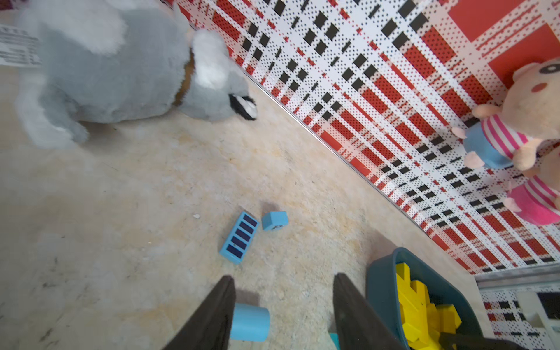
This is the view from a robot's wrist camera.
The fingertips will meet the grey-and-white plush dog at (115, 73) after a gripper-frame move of 15.8 cm to the left, 8.3 cm up and 14.3 cm forward.
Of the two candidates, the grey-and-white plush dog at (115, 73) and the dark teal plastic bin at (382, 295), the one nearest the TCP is the grey-and-white plush dog.
